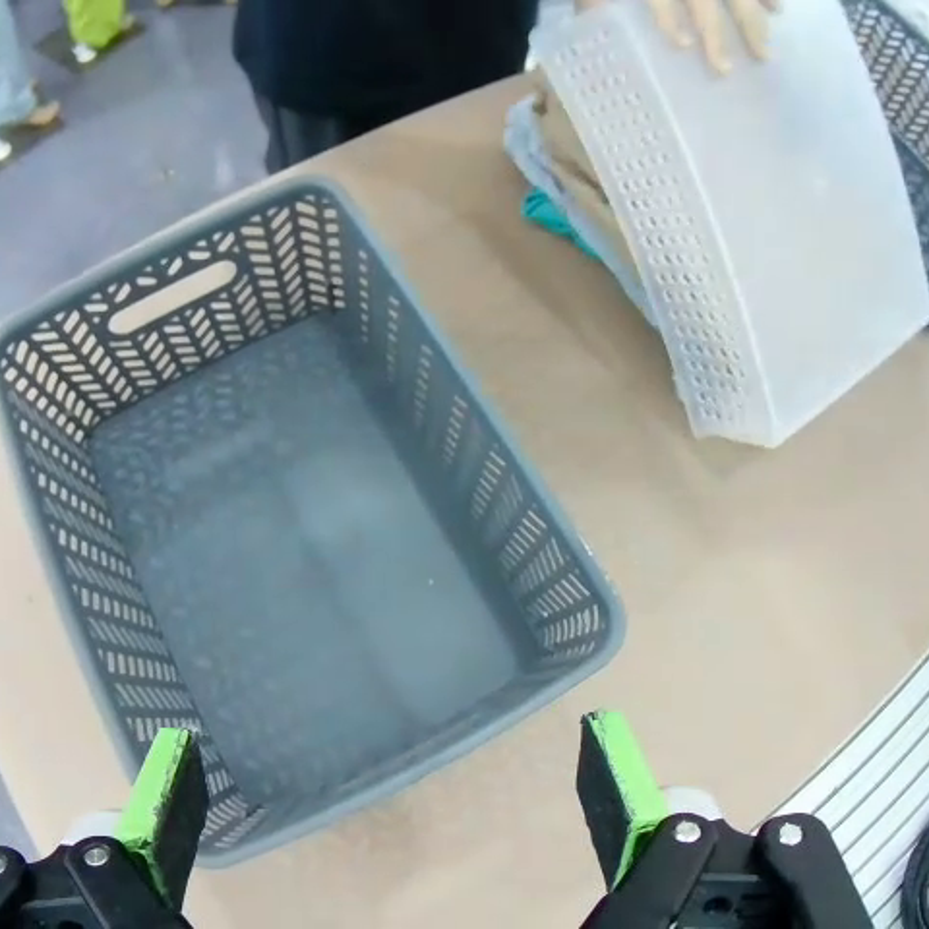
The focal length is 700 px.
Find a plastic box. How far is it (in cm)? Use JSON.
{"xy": [316, 569], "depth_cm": 42.5}
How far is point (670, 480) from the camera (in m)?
0.433
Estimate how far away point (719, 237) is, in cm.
31.9
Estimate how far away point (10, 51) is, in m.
1.484
